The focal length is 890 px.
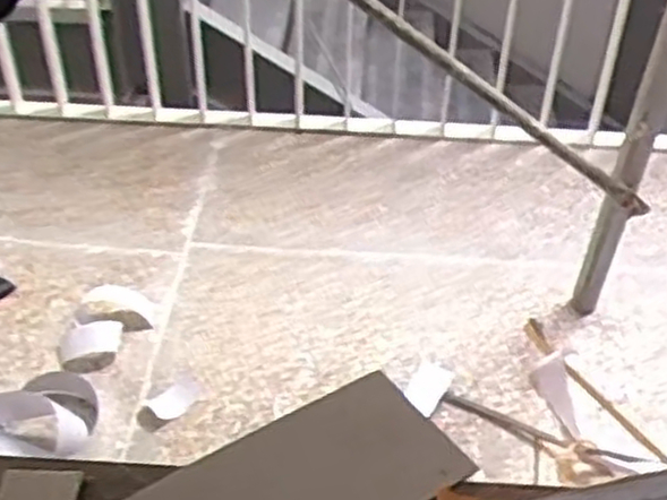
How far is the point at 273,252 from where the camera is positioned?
152.4cm

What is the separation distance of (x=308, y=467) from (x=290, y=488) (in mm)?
21

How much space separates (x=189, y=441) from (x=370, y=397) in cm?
63.7

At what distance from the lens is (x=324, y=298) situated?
1.434m

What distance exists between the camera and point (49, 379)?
126.8 cm

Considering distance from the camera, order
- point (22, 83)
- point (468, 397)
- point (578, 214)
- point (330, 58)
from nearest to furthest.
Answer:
point (468, 397)
point (578, 214)
point (22, 83)
point (330, 58)

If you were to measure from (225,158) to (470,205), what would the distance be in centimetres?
47.0

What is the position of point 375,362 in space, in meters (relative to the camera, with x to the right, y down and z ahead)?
(0.062, 0.168, 1.329)

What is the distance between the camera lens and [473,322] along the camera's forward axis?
4.551ft

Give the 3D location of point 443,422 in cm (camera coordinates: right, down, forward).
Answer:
(15.3, 24.0, 124.2)

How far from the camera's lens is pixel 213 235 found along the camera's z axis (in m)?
1.550

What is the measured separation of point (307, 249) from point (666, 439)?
637mm

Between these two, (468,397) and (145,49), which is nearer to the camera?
(468,397)

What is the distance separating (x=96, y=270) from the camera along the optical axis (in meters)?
1.491

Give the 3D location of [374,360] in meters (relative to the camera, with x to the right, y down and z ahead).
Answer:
(0.061, 0.164, 1.327)

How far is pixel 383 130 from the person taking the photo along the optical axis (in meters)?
1.759

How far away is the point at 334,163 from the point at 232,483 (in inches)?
44.11

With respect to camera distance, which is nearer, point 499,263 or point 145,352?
point 145,352

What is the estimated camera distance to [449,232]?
1.550m

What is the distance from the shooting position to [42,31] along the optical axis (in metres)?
2.522

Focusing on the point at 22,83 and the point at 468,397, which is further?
the point at 22,83

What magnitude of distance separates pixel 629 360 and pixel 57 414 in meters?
0.826

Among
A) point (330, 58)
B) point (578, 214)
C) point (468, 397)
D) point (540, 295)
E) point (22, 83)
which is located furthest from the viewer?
point (330, 58)
